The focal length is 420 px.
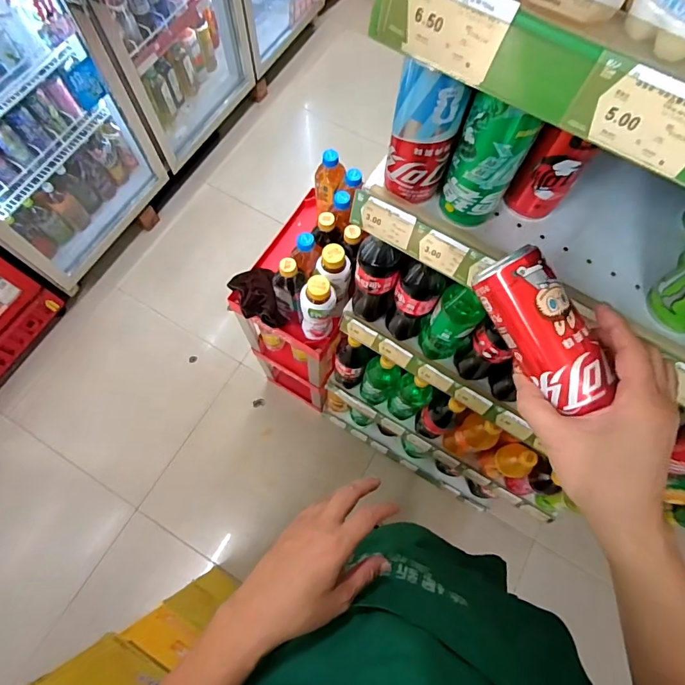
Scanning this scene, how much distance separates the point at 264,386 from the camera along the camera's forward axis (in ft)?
5.211

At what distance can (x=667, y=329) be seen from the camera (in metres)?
0.390

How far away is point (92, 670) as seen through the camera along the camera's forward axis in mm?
660

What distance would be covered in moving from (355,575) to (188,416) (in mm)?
1327

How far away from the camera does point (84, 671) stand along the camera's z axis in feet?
2.116

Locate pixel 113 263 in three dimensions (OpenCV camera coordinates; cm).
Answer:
(-93.4, -32.3, 172.6)

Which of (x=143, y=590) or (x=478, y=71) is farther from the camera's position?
(x=143, y=590)

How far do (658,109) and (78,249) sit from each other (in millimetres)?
1782

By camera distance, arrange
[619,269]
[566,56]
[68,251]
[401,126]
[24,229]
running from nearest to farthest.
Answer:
[566,56], [401,126], [619,269], [24,229], [68,251]

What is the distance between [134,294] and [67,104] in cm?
69.2

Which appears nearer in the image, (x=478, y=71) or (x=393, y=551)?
(x=478, y=71)

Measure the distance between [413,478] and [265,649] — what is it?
3.994ft

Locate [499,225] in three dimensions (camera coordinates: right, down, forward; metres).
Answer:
(0.159, -0.119, 0.430)

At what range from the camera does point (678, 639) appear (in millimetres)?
280

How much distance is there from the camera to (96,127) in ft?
4.881

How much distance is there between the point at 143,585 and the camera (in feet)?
4.584

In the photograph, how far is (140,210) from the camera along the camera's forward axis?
1.737 metres

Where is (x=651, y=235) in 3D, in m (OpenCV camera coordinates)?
(0.314, -0.109, 0.431)

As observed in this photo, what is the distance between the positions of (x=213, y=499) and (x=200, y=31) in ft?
6.121

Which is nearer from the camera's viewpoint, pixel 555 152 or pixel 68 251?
pixel 555 152

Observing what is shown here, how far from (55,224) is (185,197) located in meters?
0.515

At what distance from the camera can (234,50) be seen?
1814 mm

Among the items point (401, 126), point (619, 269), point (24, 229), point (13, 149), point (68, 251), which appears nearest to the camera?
point (401, 126)
